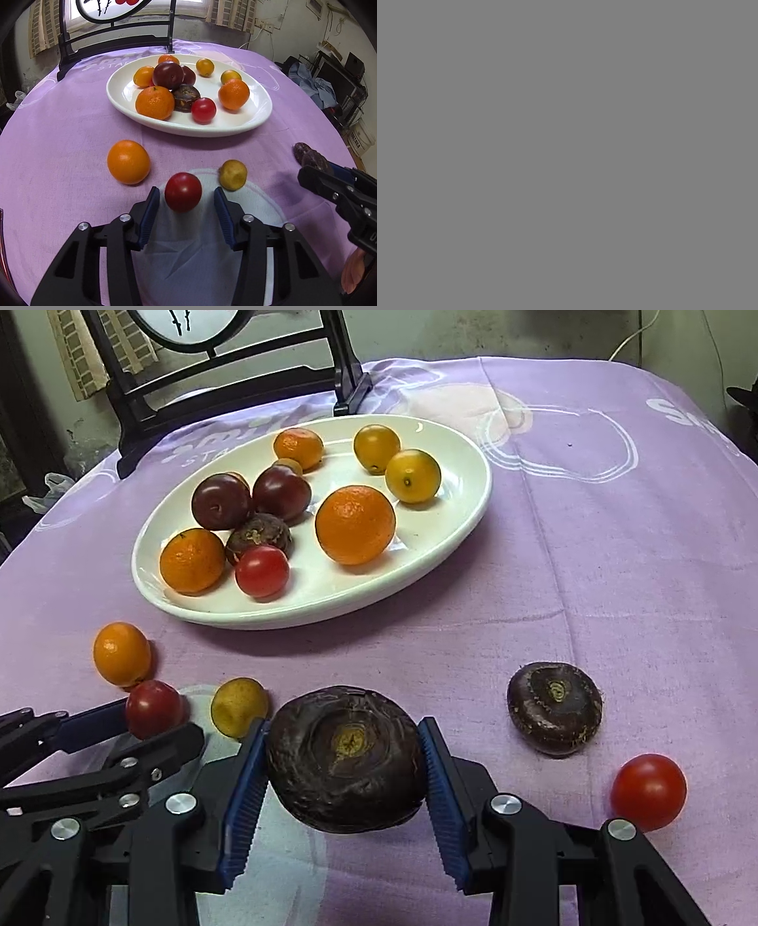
Looking at this photo, what's the depth of the white oval plate at 447,545 (centimetres)? Leave out the unit.
Answer: 18.9
The spot at 346,430 is it farther from camera than the red tomato at 647,792? Yes or no?
Answer: Yes
The dark wrinkled fruit at 346,759 or the spot at 538,416, farther from camera?
Answer: spot at 538,416
Has the spot at 596,835 got more than 5 cm of space between it and the camera? Yes or no?
Answer: Yes
